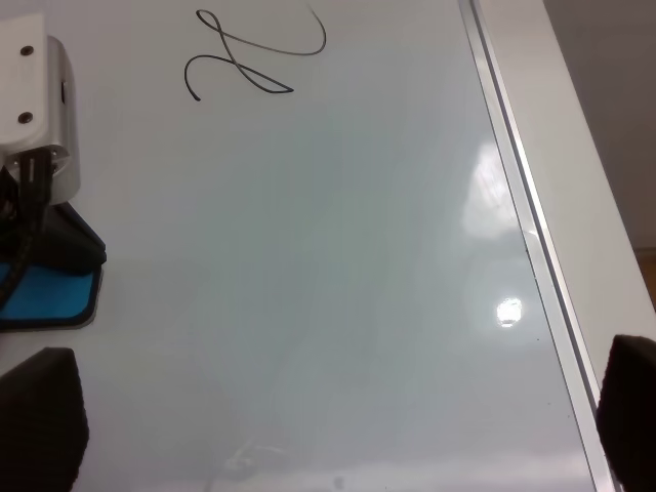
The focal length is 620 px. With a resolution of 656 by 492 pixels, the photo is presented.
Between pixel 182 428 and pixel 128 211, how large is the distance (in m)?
0.181

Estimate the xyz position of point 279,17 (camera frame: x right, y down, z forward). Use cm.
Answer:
(-5.2, -23.2, 63.6)

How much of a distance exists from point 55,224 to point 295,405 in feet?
0.590

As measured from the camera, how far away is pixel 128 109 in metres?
0.547

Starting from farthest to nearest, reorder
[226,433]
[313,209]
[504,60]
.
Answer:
[504,60], [313,209], [226,433]

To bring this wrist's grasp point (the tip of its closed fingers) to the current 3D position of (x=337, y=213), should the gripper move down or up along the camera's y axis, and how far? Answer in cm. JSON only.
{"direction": "up", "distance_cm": 5.6}

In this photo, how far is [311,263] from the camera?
455 millimetres

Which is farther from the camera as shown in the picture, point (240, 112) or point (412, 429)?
point (240, 112)

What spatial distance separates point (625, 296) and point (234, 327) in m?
0.278

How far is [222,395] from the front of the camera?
393 millimetres

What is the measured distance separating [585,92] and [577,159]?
1.746 feet

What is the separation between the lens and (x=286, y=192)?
496 millimetres

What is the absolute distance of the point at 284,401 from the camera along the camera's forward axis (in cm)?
39.1

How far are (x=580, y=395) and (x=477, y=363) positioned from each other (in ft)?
0.218

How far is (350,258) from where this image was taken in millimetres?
459

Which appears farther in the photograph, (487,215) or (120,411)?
(487,215)

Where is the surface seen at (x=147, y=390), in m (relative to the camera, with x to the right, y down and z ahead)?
(-0.114, 0.089, 0.392)

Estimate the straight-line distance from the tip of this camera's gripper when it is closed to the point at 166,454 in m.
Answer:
0.283

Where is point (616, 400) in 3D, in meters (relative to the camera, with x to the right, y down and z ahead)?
(0.053, 0.028, 0.117)

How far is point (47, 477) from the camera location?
0.104 metres

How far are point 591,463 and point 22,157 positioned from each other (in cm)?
35.3

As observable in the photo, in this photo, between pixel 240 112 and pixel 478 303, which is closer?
pixel 478 303

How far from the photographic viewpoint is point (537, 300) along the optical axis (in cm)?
44.3

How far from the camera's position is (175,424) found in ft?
1.247

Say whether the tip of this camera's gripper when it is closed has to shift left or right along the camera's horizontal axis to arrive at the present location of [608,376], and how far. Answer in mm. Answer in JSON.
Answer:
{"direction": "right", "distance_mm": 51}

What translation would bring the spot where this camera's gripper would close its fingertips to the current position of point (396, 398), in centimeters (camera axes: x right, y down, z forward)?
(3.9, 6.6, 27.5)

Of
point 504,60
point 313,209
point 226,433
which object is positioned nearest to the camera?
point 226,433
